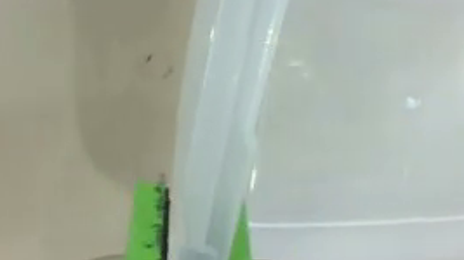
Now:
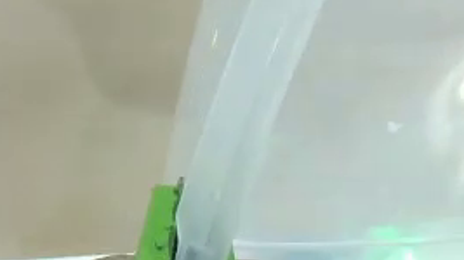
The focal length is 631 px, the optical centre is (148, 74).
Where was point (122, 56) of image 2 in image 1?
[125, 171]
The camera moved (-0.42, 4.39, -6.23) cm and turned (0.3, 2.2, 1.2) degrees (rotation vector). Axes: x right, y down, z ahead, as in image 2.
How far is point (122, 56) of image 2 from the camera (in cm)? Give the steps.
In image 1: (125, 171)
Lens distortion: small
With the camera's turn undone = (125, 171) rotated by (-0.3, -2.2, -1.2) degrees = (103, 175)
Shift in y = 175 - 56 = 119 px
Pixels from centre = 175 - 74 = 101 px
Depth = (focal length · move down - pixels from centre · move ahead) / shift = (631 · 4.39 - 101 · (-6.23)) / 119 = (2770.09 - (-629.23)) / 119 = 3399.32 / 119 = 28.6 cm
